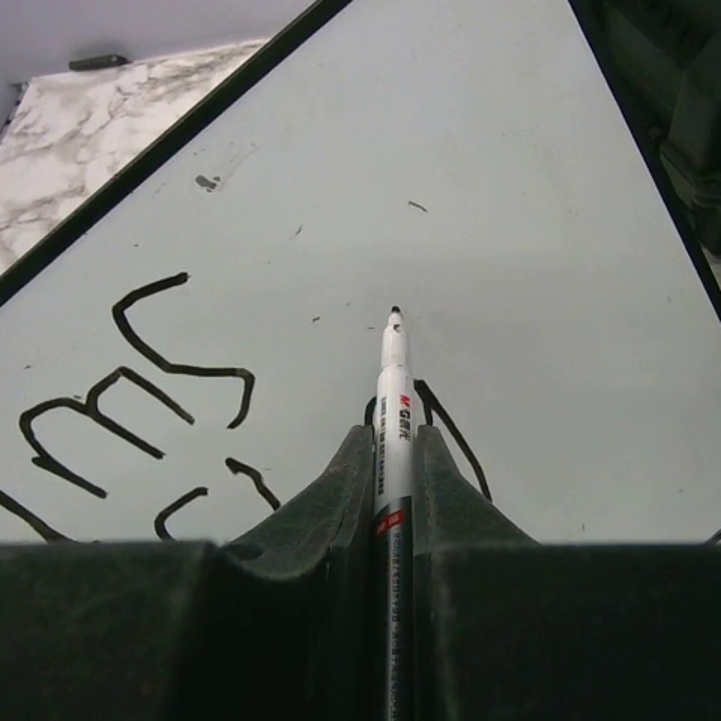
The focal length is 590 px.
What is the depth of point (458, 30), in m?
0.164
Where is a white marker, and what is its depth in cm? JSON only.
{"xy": [395, 386], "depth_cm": 15.5}
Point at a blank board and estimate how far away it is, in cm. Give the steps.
Position in the image: (431, 158)
Opposite edges: (12, 271), (706, 271)
Size in the image = 706 - 12 = 694 px
Actual size ~ 22.7 cm
Depth = focal length * actual size / size in the image = 590 * 22.7 / 694 = 19.3 cm
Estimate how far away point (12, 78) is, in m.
0.730
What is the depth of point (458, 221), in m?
0.186
